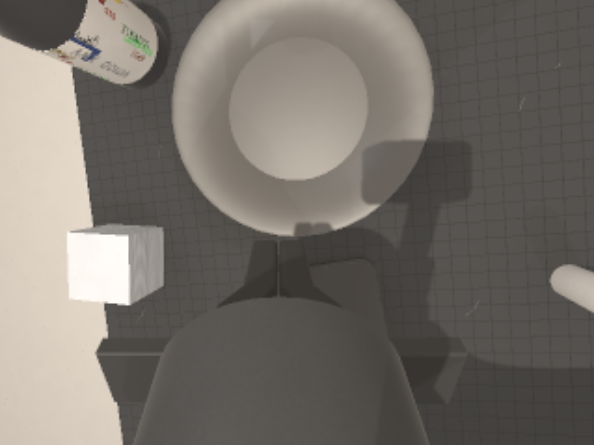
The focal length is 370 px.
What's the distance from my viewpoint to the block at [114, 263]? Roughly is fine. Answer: about 21 cm
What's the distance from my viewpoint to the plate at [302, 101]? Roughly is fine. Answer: about 22 cm
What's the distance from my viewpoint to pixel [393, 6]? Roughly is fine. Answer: about 20 cm
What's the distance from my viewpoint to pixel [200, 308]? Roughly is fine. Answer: about 25 cm
